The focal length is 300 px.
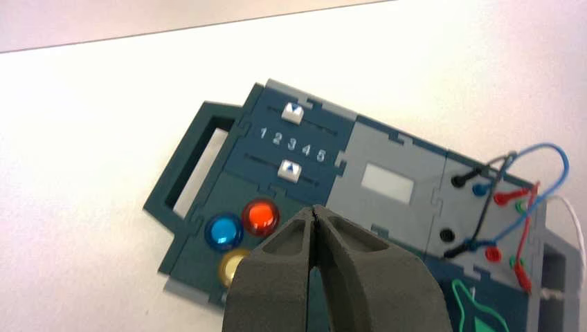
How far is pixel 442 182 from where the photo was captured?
289 millimetres

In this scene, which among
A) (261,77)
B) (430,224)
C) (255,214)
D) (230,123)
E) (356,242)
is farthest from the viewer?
(261,77)

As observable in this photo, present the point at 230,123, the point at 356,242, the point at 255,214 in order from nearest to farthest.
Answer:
1. the point at 356,242
2. the point at 255,214
3. the point at 230,123

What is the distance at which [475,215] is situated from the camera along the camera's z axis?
28.1 cm

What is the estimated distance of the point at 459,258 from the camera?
0.266 m

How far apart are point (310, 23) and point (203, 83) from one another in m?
0.187

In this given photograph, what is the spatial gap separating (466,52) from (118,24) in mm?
504

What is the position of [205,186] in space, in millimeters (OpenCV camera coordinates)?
(-77, 17, 264)

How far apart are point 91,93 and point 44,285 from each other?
0.743ft

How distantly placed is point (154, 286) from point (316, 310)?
179 millimetres

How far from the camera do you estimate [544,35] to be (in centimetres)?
49.1

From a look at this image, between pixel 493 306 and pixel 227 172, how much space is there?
0.850ft

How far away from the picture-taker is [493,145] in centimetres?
41.0

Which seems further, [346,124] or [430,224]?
[346,124]

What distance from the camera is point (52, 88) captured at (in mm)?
374

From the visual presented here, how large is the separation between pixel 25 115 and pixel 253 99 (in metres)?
0.290

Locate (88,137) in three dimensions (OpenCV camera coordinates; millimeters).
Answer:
(-245, -36, 357)

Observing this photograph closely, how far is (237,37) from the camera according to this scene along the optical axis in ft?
1.405

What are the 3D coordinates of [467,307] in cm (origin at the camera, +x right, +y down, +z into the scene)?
(13.8, 11.1, 23.4)

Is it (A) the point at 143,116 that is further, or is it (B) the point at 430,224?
(A) the point at 143,116

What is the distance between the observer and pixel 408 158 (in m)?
0.294

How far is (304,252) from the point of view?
0.295 ft

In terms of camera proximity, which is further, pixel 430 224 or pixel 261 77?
pixel 261 77
